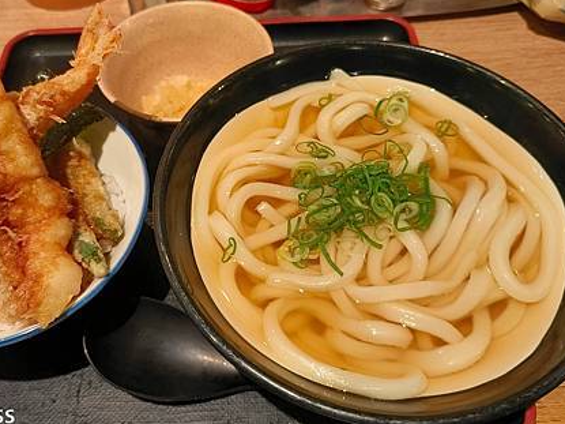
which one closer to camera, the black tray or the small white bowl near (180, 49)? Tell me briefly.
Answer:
Should be the black tray.
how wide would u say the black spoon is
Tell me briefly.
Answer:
About 1.8in.
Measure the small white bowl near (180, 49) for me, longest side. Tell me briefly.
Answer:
Roughly 4.0in at its longest.
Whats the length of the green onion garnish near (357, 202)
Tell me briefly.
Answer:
About 2.8in.
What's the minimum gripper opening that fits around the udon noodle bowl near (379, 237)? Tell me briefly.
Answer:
7.1in or so.
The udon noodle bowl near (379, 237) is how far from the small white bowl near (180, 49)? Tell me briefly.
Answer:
It comes to 7.5in.
